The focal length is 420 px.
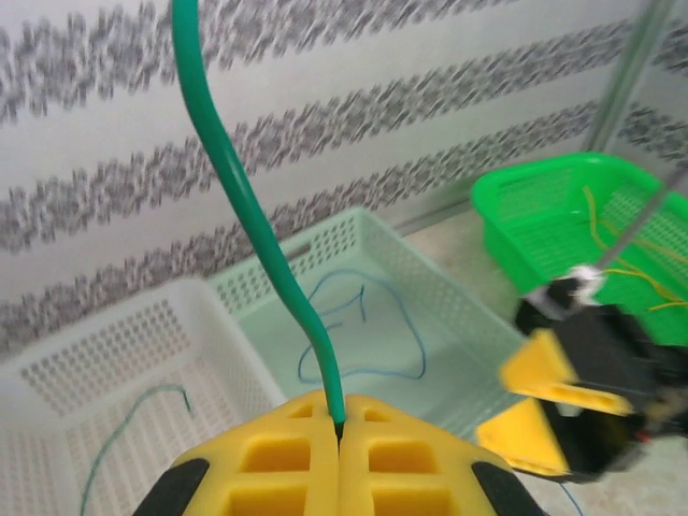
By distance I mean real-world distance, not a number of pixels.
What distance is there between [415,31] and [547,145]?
1.334 feet

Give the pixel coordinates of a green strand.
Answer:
[131, 415]

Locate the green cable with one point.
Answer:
(258, 237)

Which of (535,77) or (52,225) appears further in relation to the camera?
(535,77)

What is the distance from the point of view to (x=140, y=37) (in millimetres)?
386

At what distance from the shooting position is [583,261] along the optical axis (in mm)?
621

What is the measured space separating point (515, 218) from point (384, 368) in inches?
13.29

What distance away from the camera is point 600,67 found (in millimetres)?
705

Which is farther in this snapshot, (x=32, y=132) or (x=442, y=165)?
(x=442, y=165)

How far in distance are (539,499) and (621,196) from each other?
45.9cm

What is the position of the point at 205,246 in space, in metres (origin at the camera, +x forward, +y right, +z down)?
(0.573, -0.177, -0.020)

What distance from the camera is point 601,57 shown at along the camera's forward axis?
2.272 feet

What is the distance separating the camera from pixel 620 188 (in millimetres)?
632

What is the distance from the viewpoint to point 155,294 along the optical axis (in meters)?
0.492

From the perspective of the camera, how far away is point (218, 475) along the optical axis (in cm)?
6.0

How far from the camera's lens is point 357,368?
1.720 feet

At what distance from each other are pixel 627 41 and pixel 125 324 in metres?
0.871

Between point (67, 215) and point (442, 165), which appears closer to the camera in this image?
point (67, 215)

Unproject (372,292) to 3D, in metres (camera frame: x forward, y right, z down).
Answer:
(0.604, 0.051, 0.045)
